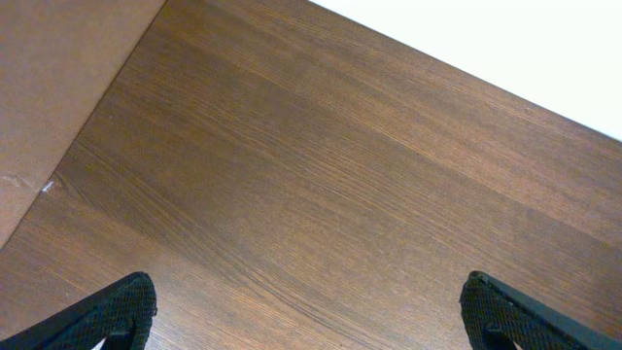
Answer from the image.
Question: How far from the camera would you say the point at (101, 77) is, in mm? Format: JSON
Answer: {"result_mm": 470}

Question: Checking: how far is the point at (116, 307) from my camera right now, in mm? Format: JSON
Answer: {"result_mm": 77}

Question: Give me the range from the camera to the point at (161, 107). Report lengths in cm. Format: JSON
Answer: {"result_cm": 46.3}

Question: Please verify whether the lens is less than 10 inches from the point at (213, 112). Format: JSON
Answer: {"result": false}

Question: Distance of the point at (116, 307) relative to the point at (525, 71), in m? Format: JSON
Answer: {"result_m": 0.564}

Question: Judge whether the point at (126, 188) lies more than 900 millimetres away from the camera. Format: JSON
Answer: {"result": false}

